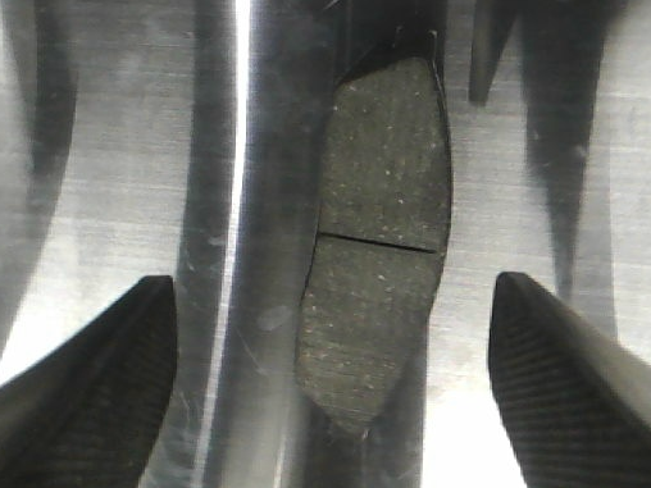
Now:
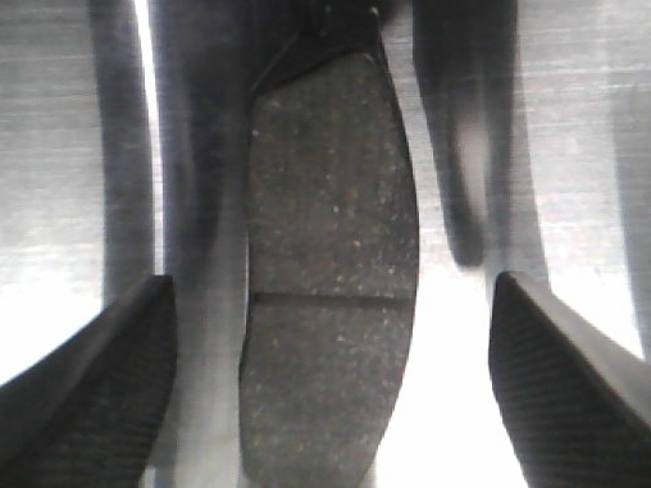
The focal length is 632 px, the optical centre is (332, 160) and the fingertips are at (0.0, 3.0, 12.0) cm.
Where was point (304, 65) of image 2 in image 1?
[377, 64]
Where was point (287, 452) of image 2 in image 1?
[330, 368]
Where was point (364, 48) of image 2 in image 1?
[421, 55]
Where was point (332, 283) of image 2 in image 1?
[379, 230]
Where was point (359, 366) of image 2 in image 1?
[393, 302]
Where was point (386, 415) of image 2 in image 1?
[411, 347]
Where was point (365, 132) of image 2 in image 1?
[416, 116]
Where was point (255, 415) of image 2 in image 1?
[309, 332]
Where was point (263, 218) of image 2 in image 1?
[333, 174]
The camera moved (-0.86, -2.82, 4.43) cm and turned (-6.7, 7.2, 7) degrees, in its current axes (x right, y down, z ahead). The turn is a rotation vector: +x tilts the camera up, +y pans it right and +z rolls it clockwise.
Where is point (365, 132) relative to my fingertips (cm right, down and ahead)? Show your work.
Same point in image 1: (416, 116)
Lens distortion: small
Without the rotation = (416, 116) rotated by (6.7, -7.2, -7) degrees = (326, 36)
Shift in y = 36 - 132 = -96 px
Pixels from centre = 36 - 160 = -124 px
Depth = (focal length * move down - pixels from centre * move ahead) / shift = (632 * (-2.82) - (-124) * 4.43) / (-96) = (-1782.24 - (-549.32)) / (-96) = -1232.92 / (-96) = 12.8 cm
Right of the camera = (x - centre x) * depth / focal length = (365 - 332) * 12.8 / 632 = 0.7 cm
Down from the camera = (y - centre y) * depth / focal length = (132 - 160) * 12.8 / 632 = -0.6 cm
Offset = (right, down, depth) - fingertips = (0.7, -0.6, 12.8) - (0.0, 3.0, 12.0) = (0.7, -3.6, 0.8) cm
Is that point where the fingertips would close? no
